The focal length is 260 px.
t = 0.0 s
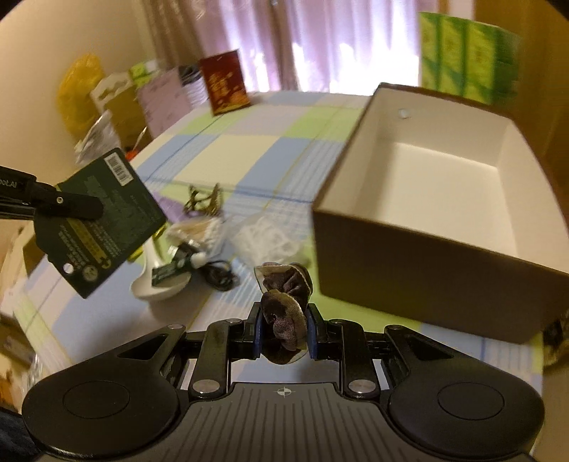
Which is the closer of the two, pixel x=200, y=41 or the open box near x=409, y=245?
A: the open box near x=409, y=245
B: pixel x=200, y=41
A
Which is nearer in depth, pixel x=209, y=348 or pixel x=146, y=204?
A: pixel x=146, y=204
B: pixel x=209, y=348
B
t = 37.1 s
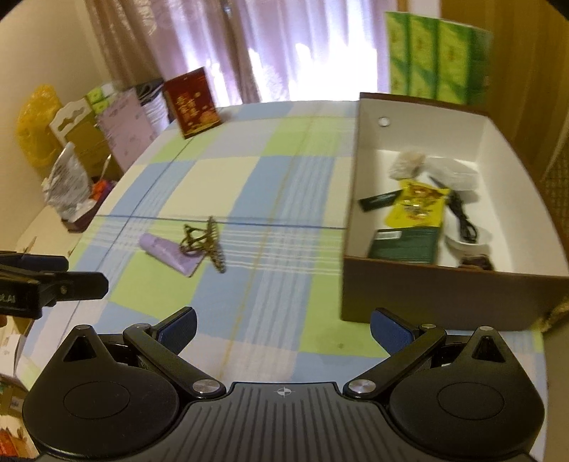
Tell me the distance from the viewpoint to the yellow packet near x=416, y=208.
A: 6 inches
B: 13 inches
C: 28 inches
B
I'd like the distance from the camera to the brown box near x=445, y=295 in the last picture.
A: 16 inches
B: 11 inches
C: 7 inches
C
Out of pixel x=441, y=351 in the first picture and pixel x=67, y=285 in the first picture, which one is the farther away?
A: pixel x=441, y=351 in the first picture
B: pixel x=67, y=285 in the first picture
B
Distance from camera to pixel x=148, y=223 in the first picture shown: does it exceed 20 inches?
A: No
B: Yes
A
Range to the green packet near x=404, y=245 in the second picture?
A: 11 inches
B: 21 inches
A
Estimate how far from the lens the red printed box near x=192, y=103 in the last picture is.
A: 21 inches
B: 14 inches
A
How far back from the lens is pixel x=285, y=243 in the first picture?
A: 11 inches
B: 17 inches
A
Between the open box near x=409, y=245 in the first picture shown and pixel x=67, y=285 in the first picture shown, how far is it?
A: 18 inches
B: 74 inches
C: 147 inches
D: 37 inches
A
